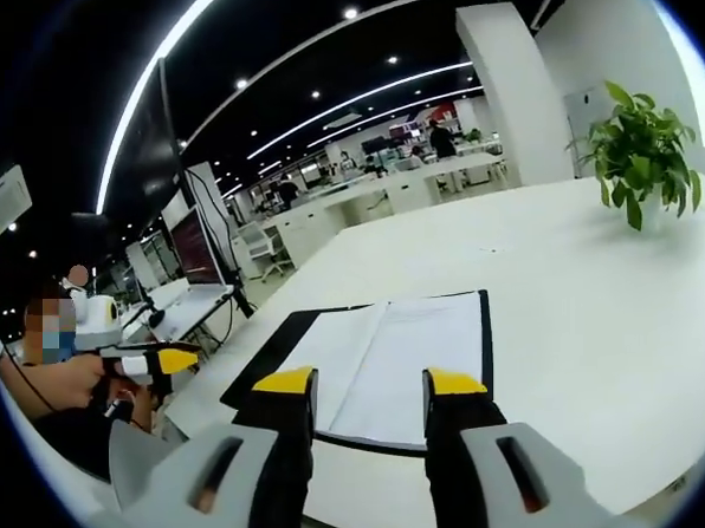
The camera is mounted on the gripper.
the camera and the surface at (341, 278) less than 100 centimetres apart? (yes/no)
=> Yes.
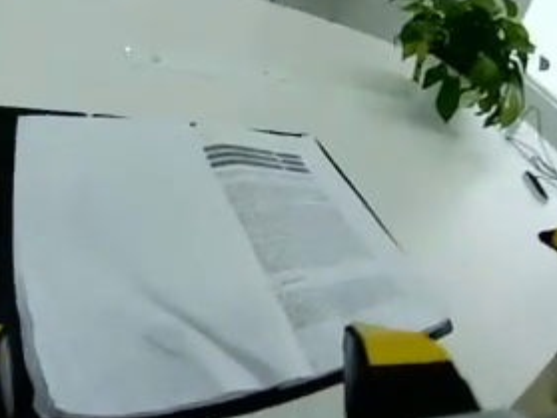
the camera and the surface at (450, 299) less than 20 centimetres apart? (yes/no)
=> No.
